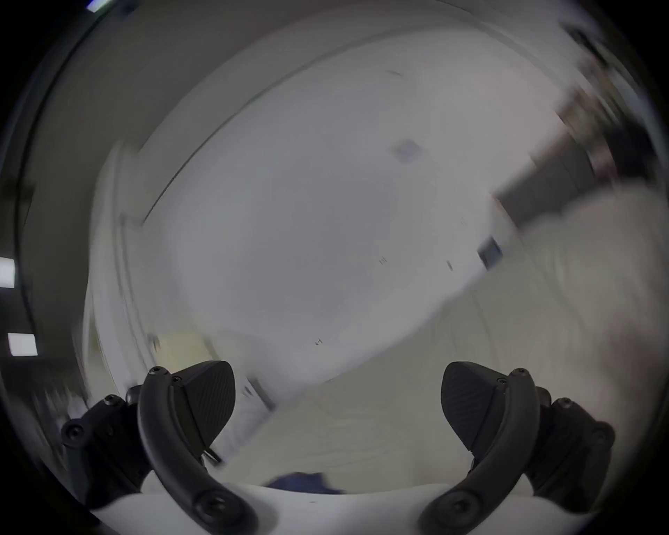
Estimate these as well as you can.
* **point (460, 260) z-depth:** 111 cm.
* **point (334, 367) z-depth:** 123 cm.
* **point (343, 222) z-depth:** 126 cm.
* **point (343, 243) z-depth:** 126 cm.
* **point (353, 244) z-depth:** 125 cm.
